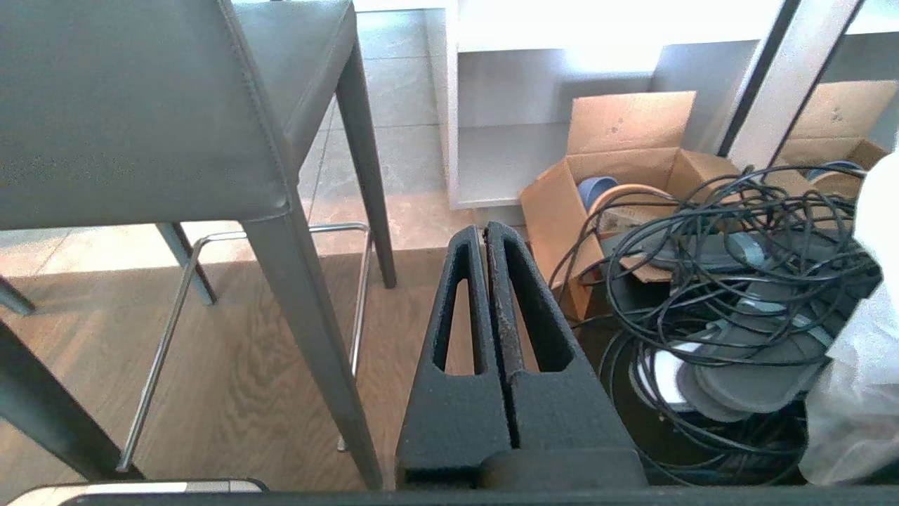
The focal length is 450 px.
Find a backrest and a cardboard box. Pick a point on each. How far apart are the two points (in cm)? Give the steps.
Backrest: at (142, 141), depth: about 27.9 cm
Cardboard box: at (626, 132), depth: about 88.7 cm
Difference across the image: about 55.9 cm
Depth difference = 88.7 - 27.9 = 60.8 cm
Distance = sqrt(difference across the image^2 + depth difference^2) = sqrt(55.9^2 + 60.8^2) = 82.6 cm
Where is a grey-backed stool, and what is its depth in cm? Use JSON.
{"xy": [166, 92], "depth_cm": 25.9}
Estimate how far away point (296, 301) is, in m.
0.395
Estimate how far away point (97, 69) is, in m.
0.247
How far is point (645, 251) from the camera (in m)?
0.625
